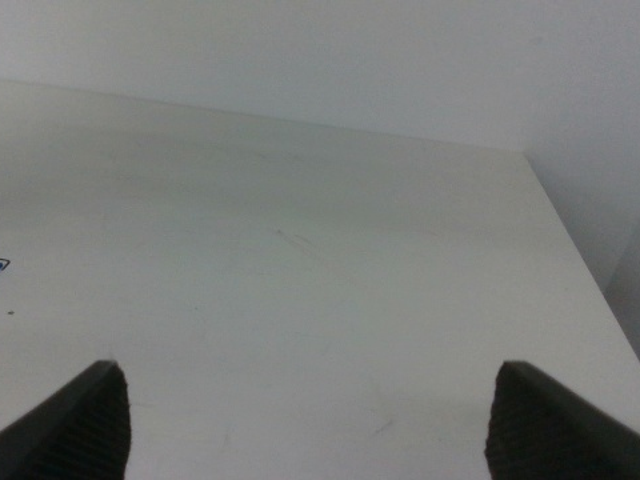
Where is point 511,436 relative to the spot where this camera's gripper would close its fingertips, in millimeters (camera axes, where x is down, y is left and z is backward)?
(4, -35, 8)

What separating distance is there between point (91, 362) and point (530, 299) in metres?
0.298

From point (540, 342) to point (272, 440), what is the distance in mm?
198

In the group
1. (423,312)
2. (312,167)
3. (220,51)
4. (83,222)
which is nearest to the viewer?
(423,312)

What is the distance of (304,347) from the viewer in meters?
0.358

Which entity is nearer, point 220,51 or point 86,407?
point 86,407

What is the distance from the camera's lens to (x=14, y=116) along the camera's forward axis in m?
0.568

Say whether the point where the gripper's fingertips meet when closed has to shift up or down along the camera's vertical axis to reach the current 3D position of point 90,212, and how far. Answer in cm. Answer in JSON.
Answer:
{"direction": "up", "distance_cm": 5.2}

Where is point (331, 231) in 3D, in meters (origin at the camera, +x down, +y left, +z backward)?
(-0.007, -0.009, -0.475)

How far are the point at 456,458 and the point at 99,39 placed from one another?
1.735 feet

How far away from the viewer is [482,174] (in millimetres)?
616

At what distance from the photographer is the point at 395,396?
0.336 meters

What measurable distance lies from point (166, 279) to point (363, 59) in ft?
1.121

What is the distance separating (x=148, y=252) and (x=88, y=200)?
0.085m

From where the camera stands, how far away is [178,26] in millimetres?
603

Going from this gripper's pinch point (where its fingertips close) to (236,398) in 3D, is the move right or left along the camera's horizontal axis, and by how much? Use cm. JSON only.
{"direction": "left", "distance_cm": 4.3}

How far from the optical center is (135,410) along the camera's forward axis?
30.0 centimetres

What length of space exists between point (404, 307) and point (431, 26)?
324 millimetres

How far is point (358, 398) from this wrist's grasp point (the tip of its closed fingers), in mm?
220

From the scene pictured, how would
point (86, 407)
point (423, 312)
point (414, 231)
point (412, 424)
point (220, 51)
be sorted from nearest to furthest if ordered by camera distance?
point (86, 407) < point (412, 424) < point (423, 312) < point (414, 231) < point (220, 51)

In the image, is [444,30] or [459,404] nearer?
[459,404]

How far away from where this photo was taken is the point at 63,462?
8.6 centimetres

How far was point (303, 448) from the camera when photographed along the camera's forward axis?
0.973 feet

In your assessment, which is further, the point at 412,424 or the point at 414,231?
the point at 414,231

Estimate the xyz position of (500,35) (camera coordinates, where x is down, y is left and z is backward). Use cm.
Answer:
(-20.0, -17.6, -60.5)

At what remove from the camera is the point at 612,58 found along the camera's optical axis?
614mm

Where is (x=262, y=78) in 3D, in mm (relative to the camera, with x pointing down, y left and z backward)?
(-170, 61, -631)
